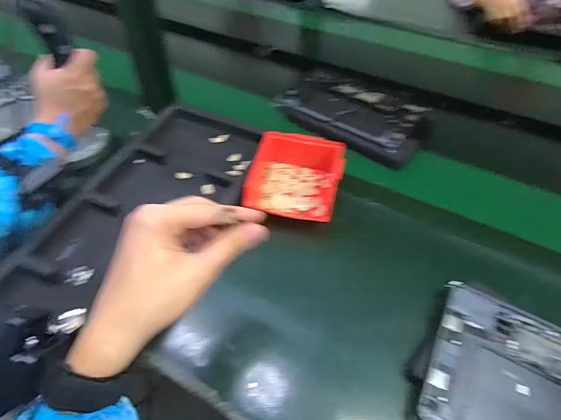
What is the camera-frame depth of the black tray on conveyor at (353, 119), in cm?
67.8
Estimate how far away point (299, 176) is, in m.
0.494
